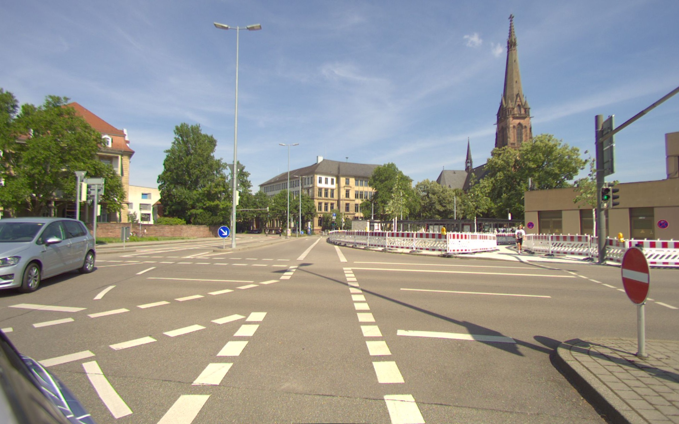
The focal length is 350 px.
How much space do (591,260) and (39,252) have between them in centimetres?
1944

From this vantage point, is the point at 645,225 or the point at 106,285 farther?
the point at 645,225

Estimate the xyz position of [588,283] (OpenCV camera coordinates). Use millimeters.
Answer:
(6269, 1735, 8680)

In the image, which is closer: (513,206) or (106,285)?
(106,285)

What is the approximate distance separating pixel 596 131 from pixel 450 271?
11.5 meters

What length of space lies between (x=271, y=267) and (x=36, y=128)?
52.4 meters

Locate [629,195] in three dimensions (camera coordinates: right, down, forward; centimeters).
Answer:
(2035, -104, 2430)

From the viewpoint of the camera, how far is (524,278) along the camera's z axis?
368 inches

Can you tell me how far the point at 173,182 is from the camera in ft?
235

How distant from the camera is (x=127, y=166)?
2553 inches

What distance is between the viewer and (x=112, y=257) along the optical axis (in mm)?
15122

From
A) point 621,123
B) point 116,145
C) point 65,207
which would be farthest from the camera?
point 116,145

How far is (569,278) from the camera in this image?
30.8ft

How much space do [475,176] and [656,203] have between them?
37.1 feet

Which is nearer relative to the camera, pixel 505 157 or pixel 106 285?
pixel 106 285

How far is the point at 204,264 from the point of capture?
12.4m

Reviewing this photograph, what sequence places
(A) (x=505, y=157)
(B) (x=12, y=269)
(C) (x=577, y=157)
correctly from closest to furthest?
(B) (x=12, y=269), (C) (x=577, y=157), (A) (x=505, y=157)

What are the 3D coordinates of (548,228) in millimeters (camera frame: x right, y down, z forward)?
(17480, 1398, 28754)

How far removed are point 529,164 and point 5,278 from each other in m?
76.7

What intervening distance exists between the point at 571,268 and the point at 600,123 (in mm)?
7007

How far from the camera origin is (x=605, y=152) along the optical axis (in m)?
15.2

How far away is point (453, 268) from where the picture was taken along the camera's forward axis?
1166 cm

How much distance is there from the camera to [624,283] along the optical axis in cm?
873
